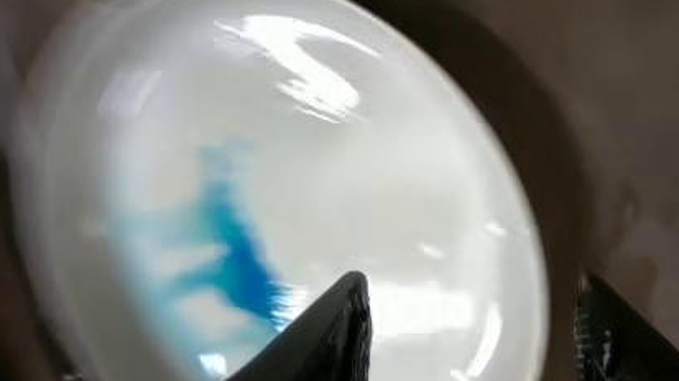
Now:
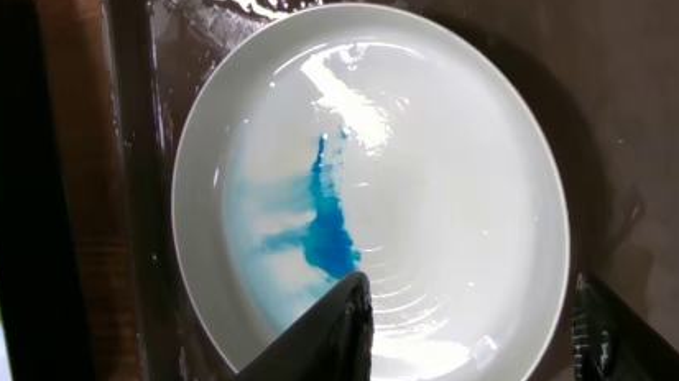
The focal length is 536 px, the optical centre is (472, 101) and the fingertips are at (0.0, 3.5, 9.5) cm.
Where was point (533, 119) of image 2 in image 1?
[477, 113]
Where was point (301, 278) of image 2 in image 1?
[226, 323]
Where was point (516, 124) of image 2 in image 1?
[456, 118]
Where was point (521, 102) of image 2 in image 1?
[461, 94]
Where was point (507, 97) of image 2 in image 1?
[442, 88]
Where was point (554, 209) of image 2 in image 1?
[520, 222]
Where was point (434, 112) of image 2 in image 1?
[351, 105]
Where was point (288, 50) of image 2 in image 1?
[147, 38]
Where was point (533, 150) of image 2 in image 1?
[482, 149]
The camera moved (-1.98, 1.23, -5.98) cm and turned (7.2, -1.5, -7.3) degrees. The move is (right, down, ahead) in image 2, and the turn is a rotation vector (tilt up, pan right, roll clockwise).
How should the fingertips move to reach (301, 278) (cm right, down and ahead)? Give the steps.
Same point in image 1: (226, 323)
Lens distortion: small
With the camera's turn undone = (226, 323) rotated by (-7.2, 1.5, 7.3) degrees = (197, 368)
Parallax in x = 197 − 301 = -104 px
Pixels from centre = 197 − 472 = -275 px
Depth = (focal length × move right − pixels from centre × move ahead) ÷ parallax = (536 × (-1.98) − (-275) × (-5.98)) ÷ (-104) = (-1061.28 − 1644.5) ÷ (-104) = -2705.78 ÷ (-104) = 26.0 cm
Right of the camera = (x − centre x) × depth ÷ focal length = (301 − 472) × 26.0 ÷ 536 = -8.3 cm
Down from the camera = (y − centre y) × depth ÷ focal length = (278 − 101) × 26.0 ÷ 536 = 8.6 cm
Offset = (right, down, depth) − fingertips = (-8.3, 8.6, 26.0) − (0.0, 3.5, 9.5) = (-8.3, 5.1, 16.5) cm
Between the fingers? no
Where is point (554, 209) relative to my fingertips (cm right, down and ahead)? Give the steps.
Same point in image 1: (520, 222)
Lens distortion: small
With the camera's turn undone = (520, 222) rotated by (-7.2, 1.5, 7.3) degrees = (515, 302)
Parallax in y = 302 − 209 = 93 px
Pixels from centre = 302 − 101 = 201 px
Depth = (focal length × move down − pixels from centre × move ahead) ÷ parallax = (536 × 1.23 − 201 × (-5.98)) ÷ 93 = (659.28 − (-1201.98)) ÷ 93 = 1861.26 ÷ 93 = 20.0 cm
Right of the camera = (x − centre x) × depth ÷ focal length = (554 − 472) × 20.0 ÷ 536 = 3.1 cm
Down from the camera = (y − centre y) × depth ÷ focal length = (209 − 101) × 20.0 ÷ 536 = 4.0 cm
Offset = (right, down, depth) − fingertips = (3.1, 4.0, 20.0) − (0.0, 3.5, 9.5) = (3.1, 0.5, 10.5) cm
Between the fingers? no
